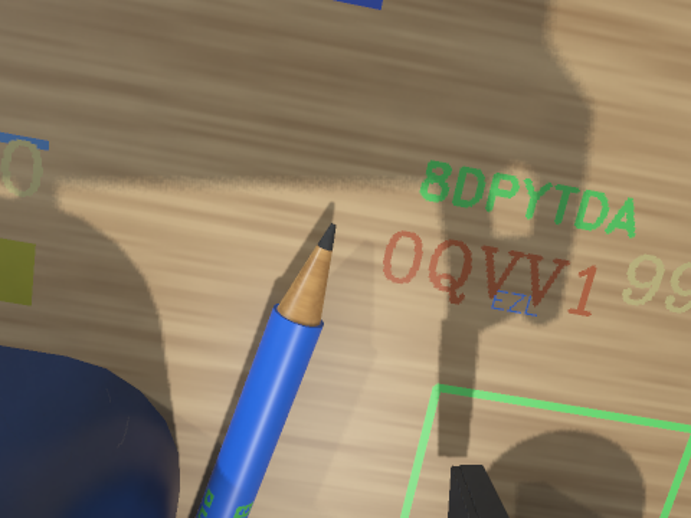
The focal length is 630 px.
Question: How far into the scene is the marker at pixel [269, 390], counting from the camera? (in mm) Digits only.
Answer: 129

Question: How far into the scene is pixel [403, 445], counting from the camera? (in mm) Digits only.
Answer: 146

Question: How far into the scene is pixel [475, 154], counting from the camera? (in mm) Digits only.
Answer: 129

